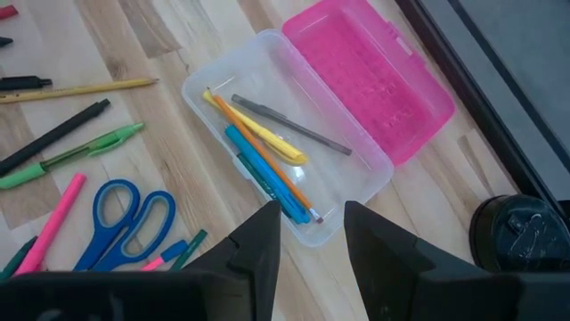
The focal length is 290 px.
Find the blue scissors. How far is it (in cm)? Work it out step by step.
Pixel: (93, 261)
Endpoints: (94, 223), (160, 243)
Size in pixels = √((160 - 94)² + (243 - 223)²) = 69 px
Real size ≈ 6.2 cm
Depth = focal length × real size / size in pixels = 290 × 6.2 / 69 = 26.1 cm
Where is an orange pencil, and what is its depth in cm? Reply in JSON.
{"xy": [223, 105], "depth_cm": 31.6}
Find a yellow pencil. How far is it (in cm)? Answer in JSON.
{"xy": [127, 84], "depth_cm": 30.9}
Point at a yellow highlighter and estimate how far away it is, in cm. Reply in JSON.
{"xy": [289, 154], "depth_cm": 31.9}
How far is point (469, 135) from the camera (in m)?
0.399
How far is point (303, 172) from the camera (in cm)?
32.8
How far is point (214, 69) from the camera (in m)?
0.336
